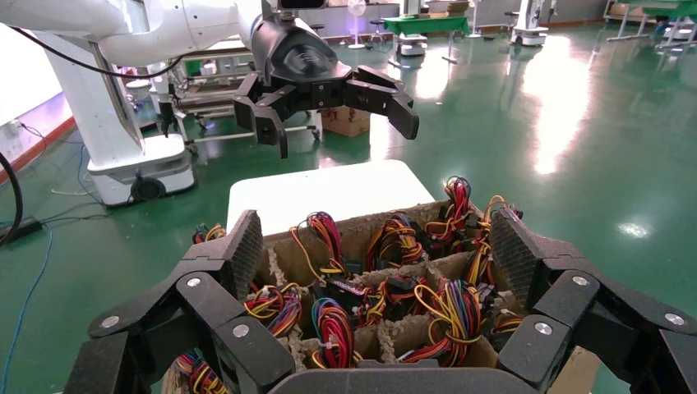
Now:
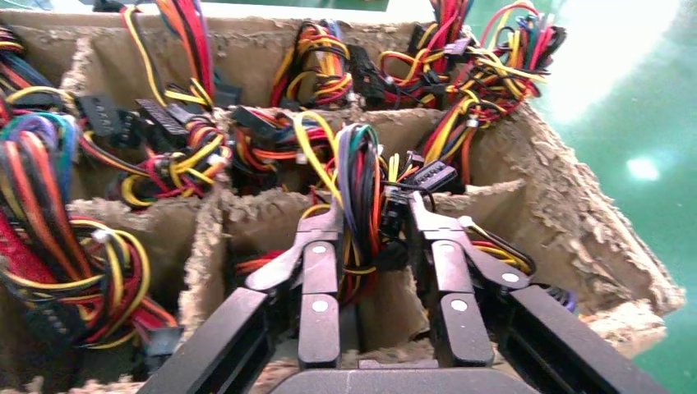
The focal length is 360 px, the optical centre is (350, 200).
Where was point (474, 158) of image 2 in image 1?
[494, 274]
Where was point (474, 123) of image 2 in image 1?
[491, 258]
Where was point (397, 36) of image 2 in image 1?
[431, 211]
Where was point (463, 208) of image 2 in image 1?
[500, 304]
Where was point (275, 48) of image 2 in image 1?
[367, 231]
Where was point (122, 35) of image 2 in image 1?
[288, 242]
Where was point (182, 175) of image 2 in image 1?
[370, 314]
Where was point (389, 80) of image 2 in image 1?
[433, 237]
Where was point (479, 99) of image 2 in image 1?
[491, 246]
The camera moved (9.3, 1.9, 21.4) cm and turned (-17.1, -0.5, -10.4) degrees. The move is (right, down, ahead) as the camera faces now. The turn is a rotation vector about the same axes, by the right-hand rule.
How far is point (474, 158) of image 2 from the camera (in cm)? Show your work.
Same point in image 1: (494, 274)
Lens distortion: small
Corrected for the turn = (494, 274) rotated by (17.1, 0.5, 10.4) degrees = (488, 191)
Disparity in y = 191 - 158 = 33 px
Pixels from centre = 191 - 200 = -9 px
Depth = (focal length × move down - pixels from centre × move ahead) / disparity = (360 × 1.9 - (-9) × 21.4) / 33 = (684 - (-192.6)) / 33 = 876.6 / 33 = 26.6 cm
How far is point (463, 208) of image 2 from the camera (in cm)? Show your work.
Same point in image 1: (500, 304)
Lens distortion: small
Corrected for the turn = (500, 304) rotated by (17.1, 0.5, 10.4) degrees = (485, 219)
Disparity in x = 485 - 463 = 22 px
Pixels from centre = 485 - 350 = 135 px
Depth = (focal length × move right - pixels from centre × move ahead) / disparity = (360 × 9.3 - 135 × 21.4) / 22 = (3348 - 2889) / 22 = 459 / 22 = 20.9 cm
